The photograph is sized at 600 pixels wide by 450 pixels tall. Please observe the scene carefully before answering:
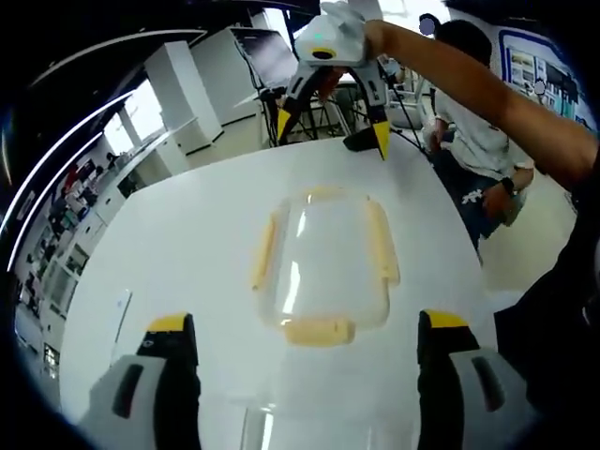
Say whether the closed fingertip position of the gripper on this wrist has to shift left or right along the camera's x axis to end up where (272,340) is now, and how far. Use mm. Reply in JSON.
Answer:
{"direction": "left", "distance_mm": 31}

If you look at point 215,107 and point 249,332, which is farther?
point 215,107

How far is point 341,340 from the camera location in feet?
0.533

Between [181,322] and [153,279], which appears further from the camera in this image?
[153,279]

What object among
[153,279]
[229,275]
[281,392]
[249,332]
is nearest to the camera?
[281,392]

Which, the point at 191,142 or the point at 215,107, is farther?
the point at 215,107

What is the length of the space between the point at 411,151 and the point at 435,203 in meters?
0.166

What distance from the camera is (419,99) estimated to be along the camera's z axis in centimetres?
109.9

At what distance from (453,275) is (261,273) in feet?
0.752

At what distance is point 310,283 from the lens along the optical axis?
214 millimetres

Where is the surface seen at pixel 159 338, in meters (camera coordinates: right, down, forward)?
(-0.066, 0.052, 0.060)

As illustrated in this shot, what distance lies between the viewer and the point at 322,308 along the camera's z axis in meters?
0.189

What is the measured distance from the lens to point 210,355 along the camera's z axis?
0.174 metres

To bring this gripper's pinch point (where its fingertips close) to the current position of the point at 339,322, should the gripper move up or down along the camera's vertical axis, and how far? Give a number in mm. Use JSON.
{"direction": "down", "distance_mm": 43}

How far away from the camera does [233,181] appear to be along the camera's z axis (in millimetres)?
428

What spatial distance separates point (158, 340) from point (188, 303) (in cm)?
20.8

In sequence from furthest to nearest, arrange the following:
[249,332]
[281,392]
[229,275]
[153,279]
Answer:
[153,279]
[229,275]
[249,332]
[281,392]

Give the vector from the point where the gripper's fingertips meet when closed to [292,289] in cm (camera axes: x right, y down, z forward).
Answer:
(-1.2, 2.3, 9.0)

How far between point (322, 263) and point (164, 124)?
512.6 centimetres

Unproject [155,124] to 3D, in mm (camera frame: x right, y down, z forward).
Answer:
(-3814, -2552, 3469)

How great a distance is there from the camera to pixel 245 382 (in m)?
0.149

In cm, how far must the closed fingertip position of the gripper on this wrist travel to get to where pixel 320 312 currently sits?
7.7

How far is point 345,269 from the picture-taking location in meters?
0.215

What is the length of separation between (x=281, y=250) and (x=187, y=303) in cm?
16.1

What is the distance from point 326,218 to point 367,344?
0.173m

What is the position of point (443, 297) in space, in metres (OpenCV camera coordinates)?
(0.148, 0.078, 0.161)

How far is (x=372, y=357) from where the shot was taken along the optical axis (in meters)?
0.145
